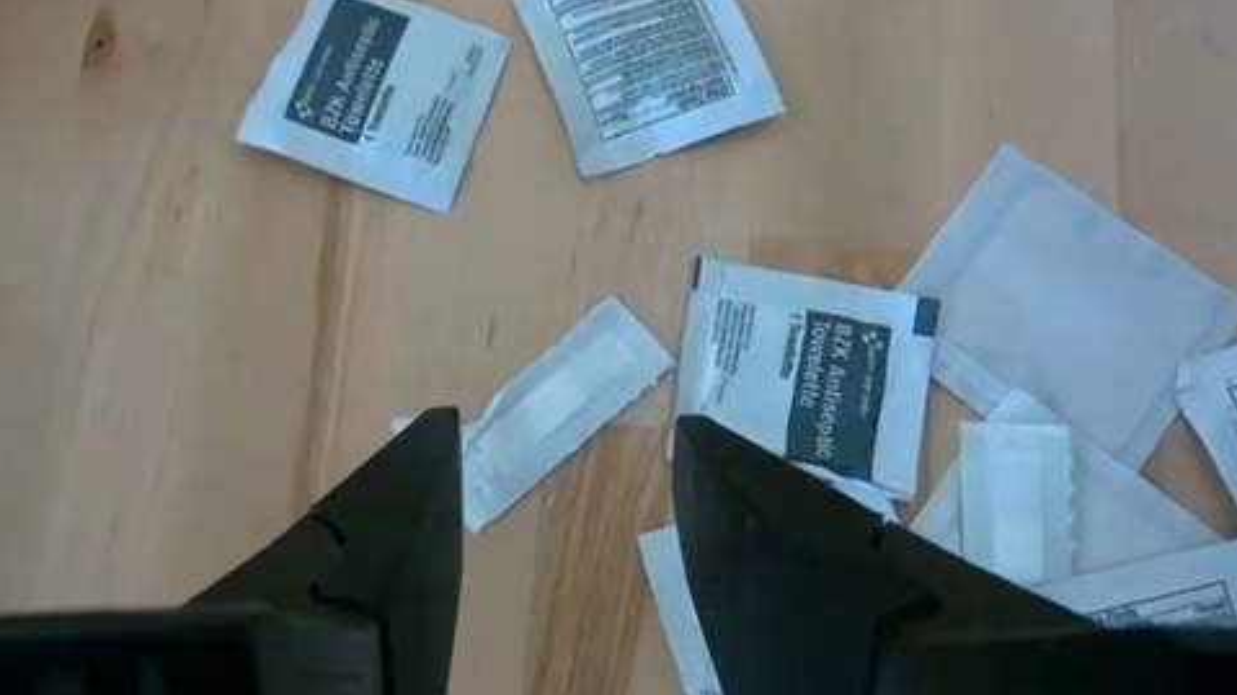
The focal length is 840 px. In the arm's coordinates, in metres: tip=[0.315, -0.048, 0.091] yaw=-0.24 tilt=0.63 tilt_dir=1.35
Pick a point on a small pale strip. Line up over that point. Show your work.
Small pale strip: at (556, 404)
Spot straight below the gripper: (553, 488)
Gap right in the image ≈ 0.001 m
Gap up in the image ≈ 0.019 m
Image right, in the arm's axes = (cos(yaw), sin(yaw)) = (cos(-0.24), sin(-0.24)) = (0.971, -0.238)
Image up, in the arm's axes = (-sin(yaw), cos(yaw)) = (0.238, 0.971)
Move = gap right * image right + gap up * image up = 0.001 * (0.971, -0.238) + 0.019 * (0.238, 0.971) = (0.005, 0.018) m
Goal = tip + move = (0.315, -0.048) + (0.005, 0.018) = (0.320, -0.030) m
Distance to move = sqrt(0.005^2 + 0.018^2) = 0.019 m
Already lined up (within 0.02 m)? 0.019 < 0.02, so yes
